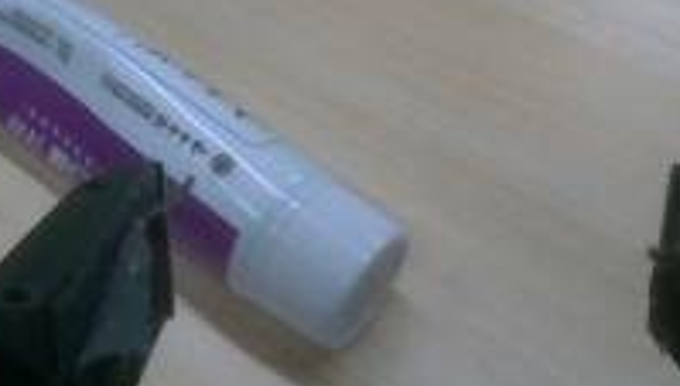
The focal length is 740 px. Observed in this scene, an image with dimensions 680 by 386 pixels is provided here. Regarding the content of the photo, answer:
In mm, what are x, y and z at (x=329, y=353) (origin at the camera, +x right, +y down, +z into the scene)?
(-2, 32, 152)

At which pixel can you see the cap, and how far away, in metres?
(340,268), 0.133 metres

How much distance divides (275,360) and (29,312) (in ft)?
0.297

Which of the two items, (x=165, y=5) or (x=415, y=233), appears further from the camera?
(x=165, y=5)

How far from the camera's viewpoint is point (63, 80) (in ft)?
0.526

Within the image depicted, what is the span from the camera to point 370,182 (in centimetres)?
17.6

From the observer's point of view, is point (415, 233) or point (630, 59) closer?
point (415, 233)

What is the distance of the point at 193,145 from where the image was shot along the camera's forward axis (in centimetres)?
14.3

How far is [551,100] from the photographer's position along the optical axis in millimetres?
189

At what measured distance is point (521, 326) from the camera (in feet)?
0.510

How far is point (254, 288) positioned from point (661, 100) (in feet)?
0.385

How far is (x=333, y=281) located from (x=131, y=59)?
65mm

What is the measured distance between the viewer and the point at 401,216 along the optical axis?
0.171 m

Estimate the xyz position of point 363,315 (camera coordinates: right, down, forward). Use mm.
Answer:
(5, 24, 145)

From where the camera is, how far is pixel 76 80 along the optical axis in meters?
0.158

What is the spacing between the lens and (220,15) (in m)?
0.210

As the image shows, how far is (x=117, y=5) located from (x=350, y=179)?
92mm

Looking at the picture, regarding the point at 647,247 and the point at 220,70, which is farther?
the point at 220,70
